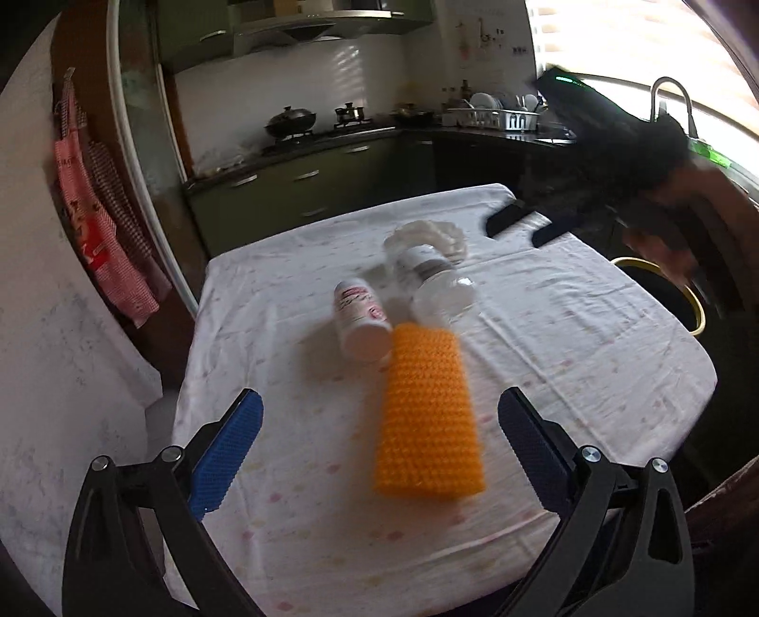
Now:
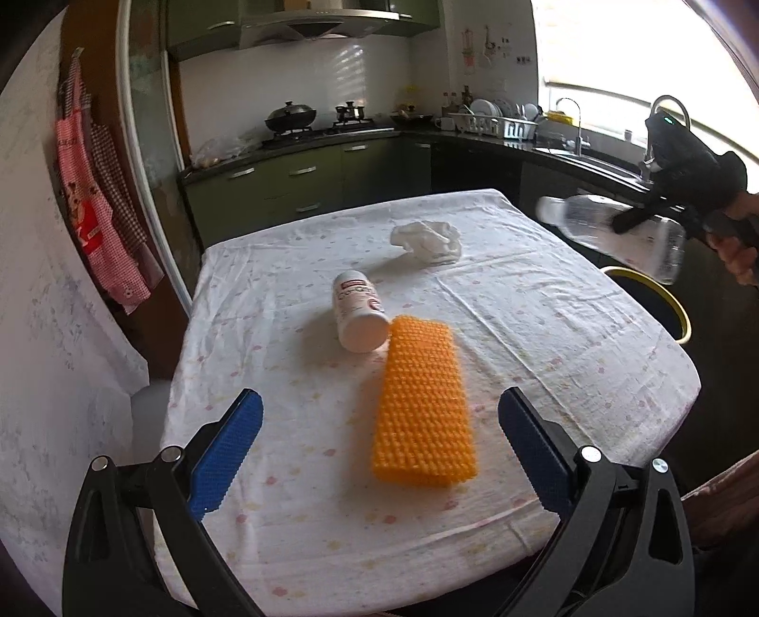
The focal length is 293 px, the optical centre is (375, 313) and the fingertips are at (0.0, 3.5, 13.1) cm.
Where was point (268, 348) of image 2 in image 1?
[271, 361]
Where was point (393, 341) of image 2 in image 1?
[396, 351]
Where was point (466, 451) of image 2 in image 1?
[473, 464]
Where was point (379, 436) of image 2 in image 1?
[382, 452]
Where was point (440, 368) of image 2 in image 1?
[445, 377]
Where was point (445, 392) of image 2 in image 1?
[451, 404]
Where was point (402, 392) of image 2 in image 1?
[406, 405]
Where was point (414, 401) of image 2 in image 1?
[418, 415]
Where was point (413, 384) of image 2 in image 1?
[417, 396]
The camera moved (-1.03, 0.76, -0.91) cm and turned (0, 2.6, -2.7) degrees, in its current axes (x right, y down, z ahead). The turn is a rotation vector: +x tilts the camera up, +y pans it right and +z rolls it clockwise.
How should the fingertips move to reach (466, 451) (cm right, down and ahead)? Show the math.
Same point in image 1: (473, 464)
Lens distortion: too large to triangulate
Depth ≈ 16.6 cm
Right of the camera ≈ 5.8 cm
Down from the camera ≈ 8.9 cm
From the fingertips = (right, down, depth) - fingertips = (5.8, 8.9, 16.6) - (0.0, 3.5, 13.1) = (5.8, 5.4, 3.5) cm
Between the fingers? no
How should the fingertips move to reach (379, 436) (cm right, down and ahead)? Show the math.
Same point in image 1: (382, 452)
Lens distortion: small
Without the rotation = (382, 452) rotated by (0, -2.6, 2.7) degrees = (362, 452)
Shift in x = 362 - 379 = -17 px
Pixels from centre = 362 - 375 = -13 px
Depth = (focal length · move right - pixels from centre · move ahead) / shift = (293 · (-1.03) - (-13) · (-0.91)) / (-17) = (-301.79 - 11.83) / (-17) = -313.62 / (-17) = 18.4 cm
Right of the camera ≈ 0.3 cm
Down from the camera ≈ 8.3 cm
From the fingertips = (right, down, depth) - fingertips = (0.3, 8.3, 18.4) - (0.0, 3.5, 13.1) = (0.3, 4.8, 5.3) cm
Between the fingers? no
